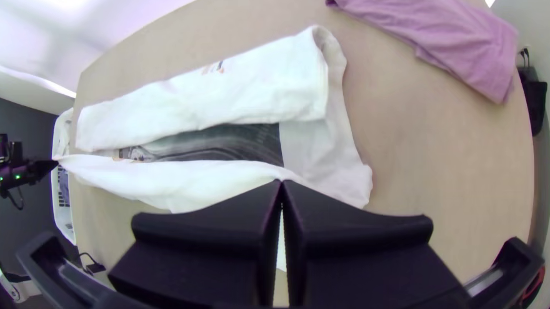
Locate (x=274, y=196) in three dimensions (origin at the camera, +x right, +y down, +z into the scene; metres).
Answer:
(0.000, 0.016, 0.078)

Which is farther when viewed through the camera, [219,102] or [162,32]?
[162,32]

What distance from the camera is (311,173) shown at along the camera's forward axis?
23.1cm

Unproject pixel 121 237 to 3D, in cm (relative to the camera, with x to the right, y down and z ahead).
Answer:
(-34.7, 20.1, 37.0)

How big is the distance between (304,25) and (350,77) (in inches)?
4.20

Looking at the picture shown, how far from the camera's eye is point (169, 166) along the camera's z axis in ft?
0.734

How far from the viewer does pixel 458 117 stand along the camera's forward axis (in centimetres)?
19.5

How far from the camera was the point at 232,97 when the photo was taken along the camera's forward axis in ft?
0.815

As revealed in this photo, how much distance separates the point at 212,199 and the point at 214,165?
0.106 ft

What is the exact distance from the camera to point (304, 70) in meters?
0.199

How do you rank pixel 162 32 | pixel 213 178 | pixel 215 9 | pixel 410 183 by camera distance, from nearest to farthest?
pixel 213 178
pixel 410 183
pixel 215 9
pixel 162 32

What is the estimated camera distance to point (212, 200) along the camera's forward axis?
0.639ft

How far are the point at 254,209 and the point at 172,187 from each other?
0.181 metres

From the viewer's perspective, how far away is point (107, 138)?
36.7 centimetres

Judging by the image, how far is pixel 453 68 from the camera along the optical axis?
185mm

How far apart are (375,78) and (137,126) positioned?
392mm

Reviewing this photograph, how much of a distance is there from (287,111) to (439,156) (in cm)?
19.3

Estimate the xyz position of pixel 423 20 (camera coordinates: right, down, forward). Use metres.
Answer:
(0.197, -0.171, 0.190)

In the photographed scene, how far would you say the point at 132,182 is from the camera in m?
0.237

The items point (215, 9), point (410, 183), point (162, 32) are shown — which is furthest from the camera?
point (162, 32)

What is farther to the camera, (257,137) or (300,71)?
(257,137)

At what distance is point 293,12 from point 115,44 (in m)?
0.551

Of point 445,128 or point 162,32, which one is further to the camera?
point 162,32
